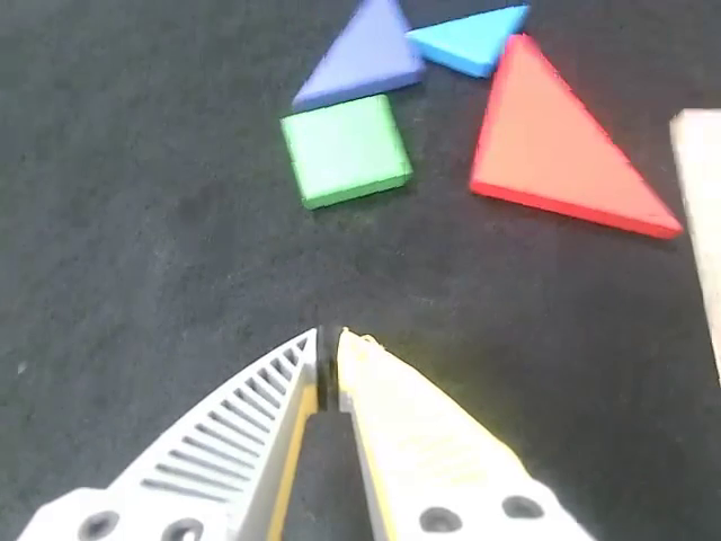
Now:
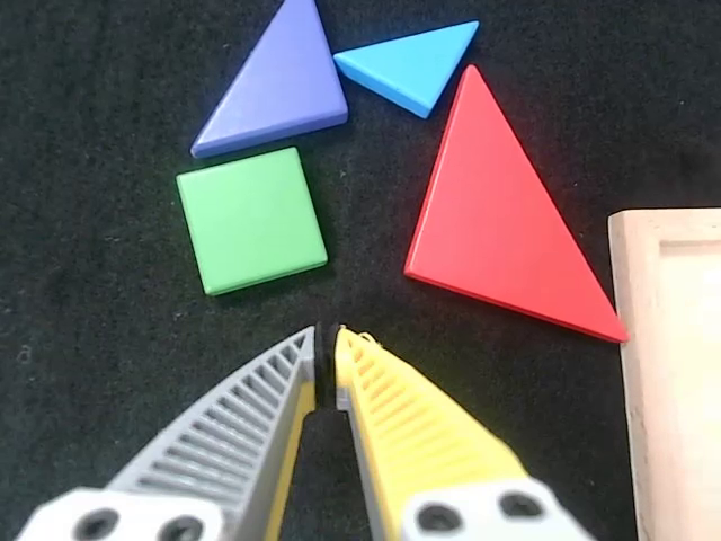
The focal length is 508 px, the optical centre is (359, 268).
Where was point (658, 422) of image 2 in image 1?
[720, 301]
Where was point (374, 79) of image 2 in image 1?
[440, 47]
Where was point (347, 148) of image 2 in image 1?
[419, 102]
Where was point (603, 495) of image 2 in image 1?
[674, 369]
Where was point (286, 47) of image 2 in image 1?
[370, 29]
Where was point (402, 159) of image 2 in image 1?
[465, 108]
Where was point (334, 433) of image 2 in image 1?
[413, 317]
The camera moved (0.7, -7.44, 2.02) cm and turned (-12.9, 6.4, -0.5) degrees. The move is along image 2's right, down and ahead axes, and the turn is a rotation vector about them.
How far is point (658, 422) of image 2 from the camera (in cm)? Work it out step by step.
Match in image 1: (720, 301)
Lens distortion: small
Corrected for the turn = (720, 301) rotated by (12.9, -6.4, 0.5) degrees = (644, 190)
Shift in y = 190 - 422 = -232 px
Pixels from centre = 190 - 268 = -78 px
Depth = (focal length * move down - pixels from centre * move ahead) / shift = (508 * (-7.44) - (-78) * 2.02) / (-232) = (-3779.52 - (-157.56)) / (-232) = -3621.96 / (-232) = 15.6 cm
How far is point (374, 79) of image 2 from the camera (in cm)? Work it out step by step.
Match in image 1: (440, 47)
Lens distortion: small
Corrected for the turn = (440, 47) rotated by (12.9, -6.4, 0.5) degrees = (392, -102)
Shift in y = -102 - 79 = -181 px
Pixels from centre = -102 - 268 = -370 px
Depth = (focal length * move down - pixels from centre * move ahead) / shift = (508 * (-7.44) - (-370) * 2.02) / (-181) = (-3779.52 - (-747.4)) / (-181) = -3032.12 / (-181) = 16.8 cm
